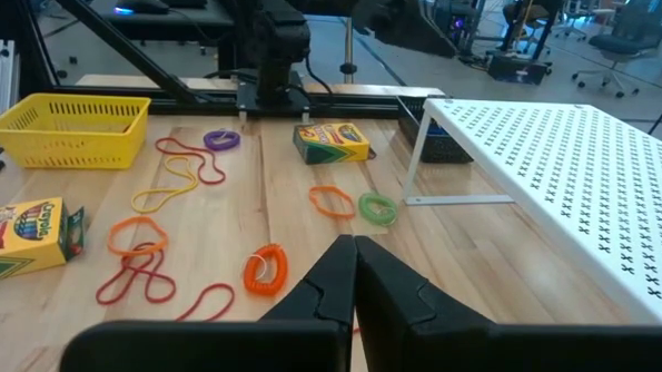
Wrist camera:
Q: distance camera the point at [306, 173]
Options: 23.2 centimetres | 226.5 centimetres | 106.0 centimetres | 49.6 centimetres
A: 49.6 centimetres
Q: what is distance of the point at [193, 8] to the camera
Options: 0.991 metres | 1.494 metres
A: 0.991 metres
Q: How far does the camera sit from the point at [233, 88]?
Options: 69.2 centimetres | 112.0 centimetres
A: 69.2 centimetres
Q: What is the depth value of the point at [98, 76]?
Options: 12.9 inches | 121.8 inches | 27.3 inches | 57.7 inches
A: 27.3 inches
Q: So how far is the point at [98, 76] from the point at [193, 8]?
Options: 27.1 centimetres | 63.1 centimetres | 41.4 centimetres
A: 41.4 centimetres
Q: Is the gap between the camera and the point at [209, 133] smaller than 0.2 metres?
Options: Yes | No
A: No
